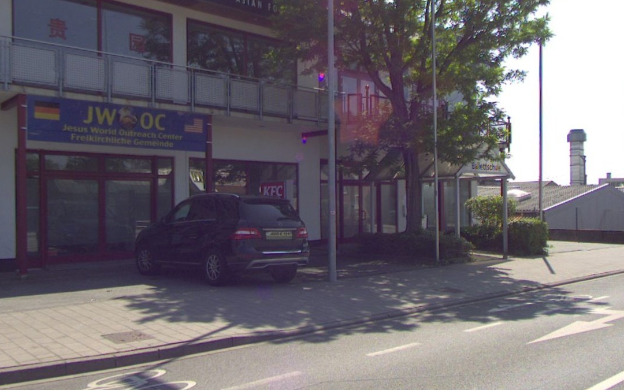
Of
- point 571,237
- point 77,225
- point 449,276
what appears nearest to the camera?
point 449,276

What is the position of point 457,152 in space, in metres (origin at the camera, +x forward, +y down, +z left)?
(17.19, -1.21, -4.28)

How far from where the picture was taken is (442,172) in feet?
56.8

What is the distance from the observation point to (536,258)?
1739 cm

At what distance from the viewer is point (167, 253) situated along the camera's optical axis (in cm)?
1219

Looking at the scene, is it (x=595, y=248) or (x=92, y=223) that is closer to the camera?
(x=92, y=223)

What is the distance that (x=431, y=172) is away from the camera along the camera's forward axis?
17676 millimetres

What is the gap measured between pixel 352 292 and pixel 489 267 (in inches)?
224

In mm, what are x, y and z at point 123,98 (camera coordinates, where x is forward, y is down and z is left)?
(13569, -2227, 4514)

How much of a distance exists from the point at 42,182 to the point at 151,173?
2973 mm

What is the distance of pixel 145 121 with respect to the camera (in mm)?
13936

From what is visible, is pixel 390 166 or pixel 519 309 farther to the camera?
pixel 390 166

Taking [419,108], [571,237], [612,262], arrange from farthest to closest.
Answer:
[571,237]
[419,108]
[612,262]

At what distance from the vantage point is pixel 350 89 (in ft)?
70.9

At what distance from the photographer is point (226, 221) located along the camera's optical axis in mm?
10764

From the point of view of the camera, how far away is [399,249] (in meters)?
17.1

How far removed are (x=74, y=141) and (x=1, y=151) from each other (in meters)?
1.95

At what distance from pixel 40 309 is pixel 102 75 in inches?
258

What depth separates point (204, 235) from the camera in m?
11.0

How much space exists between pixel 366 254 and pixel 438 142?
4222 mm

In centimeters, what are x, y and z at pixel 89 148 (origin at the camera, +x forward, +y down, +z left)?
(1463, -117, 578)

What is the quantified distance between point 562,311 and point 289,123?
1013 centimetres
